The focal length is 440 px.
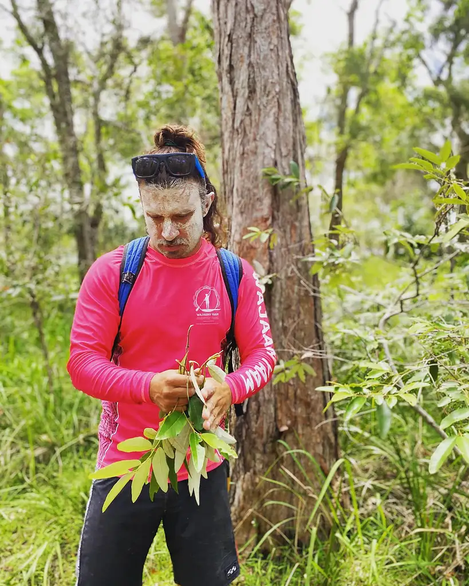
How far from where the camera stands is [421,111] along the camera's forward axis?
11.9 metres

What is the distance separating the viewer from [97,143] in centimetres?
578

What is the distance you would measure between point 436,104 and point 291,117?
11.4 m

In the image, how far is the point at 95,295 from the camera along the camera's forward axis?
1436 mm

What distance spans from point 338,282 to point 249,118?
0.97 metres

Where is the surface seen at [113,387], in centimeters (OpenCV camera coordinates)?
(-36, 28, 132)

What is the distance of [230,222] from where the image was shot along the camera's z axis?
2.37 m

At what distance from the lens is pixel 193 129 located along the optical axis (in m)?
1.68

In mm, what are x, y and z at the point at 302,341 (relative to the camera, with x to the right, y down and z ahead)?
(360, 261, 2342)

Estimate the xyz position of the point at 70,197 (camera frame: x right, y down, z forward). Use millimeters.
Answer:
(-1815, -1063, 4875)

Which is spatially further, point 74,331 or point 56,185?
point 56,185

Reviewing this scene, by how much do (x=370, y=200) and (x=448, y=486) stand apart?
979 inches

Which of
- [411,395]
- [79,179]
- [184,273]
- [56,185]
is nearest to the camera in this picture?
[411,395]

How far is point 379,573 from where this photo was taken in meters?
2.07

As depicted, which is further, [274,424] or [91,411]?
[91,411]

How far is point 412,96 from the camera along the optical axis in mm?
11898

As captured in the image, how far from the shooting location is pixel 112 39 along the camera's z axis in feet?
18.9

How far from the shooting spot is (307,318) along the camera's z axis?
2350 mm

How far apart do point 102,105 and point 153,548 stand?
600 cm

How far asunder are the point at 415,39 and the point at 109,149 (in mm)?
9113

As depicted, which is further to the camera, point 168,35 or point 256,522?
point 168,35

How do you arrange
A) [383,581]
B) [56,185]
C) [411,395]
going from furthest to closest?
1. [56,185]
2. [383,581]
3. [411,395]

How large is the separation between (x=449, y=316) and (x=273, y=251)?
88 cm
